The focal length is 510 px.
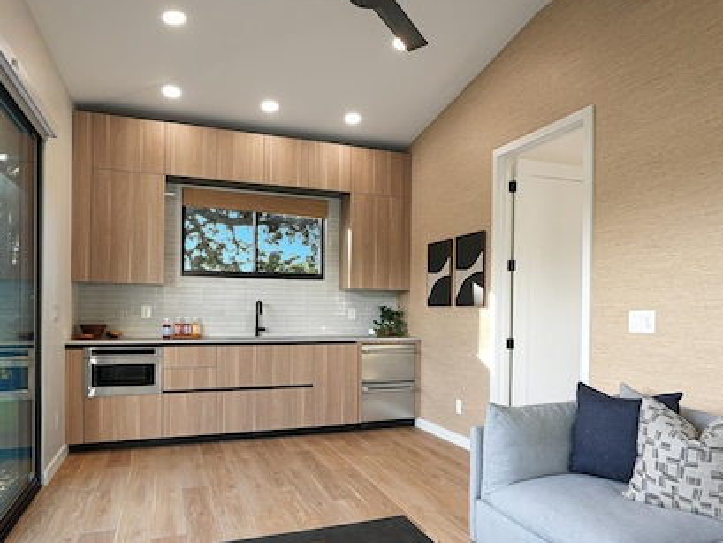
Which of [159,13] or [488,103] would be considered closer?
[159,13]

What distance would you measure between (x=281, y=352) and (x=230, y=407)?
66 cm

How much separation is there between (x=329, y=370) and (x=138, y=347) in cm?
168

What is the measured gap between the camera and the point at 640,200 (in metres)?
2.90

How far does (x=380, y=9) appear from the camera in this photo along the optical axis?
266 cm

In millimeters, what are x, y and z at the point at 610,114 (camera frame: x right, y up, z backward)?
(1501, 935, -3139)

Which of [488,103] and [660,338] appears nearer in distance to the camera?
[660,338]

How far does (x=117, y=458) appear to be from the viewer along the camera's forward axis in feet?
12.8

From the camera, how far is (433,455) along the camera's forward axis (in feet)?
13.3

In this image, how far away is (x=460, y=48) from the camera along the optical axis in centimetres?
413

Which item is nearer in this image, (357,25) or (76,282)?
(357,25)

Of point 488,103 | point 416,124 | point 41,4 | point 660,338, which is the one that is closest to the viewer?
point 660,338

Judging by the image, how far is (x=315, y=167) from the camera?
514cm

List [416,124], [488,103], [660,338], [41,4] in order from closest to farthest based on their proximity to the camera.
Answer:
[660,338], [41,4], [488,103], [416,124]

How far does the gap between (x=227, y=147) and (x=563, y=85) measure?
2.92 meters

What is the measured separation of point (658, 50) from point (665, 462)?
86.4 inches

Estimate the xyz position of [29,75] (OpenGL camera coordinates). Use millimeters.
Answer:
(-1892, 1104, -3027)

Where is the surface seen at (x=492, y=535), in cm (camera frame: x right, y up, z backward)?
(60, -121, -223)

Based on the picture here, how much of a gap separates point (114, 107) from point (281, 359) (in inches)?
104

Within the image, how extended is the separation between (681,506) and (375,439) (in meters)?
2.98

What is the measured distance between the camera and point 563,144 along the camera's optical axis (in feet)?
13.8

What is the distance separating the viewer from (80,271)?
4335 millimetres

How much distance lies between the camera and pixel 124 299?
4750mm
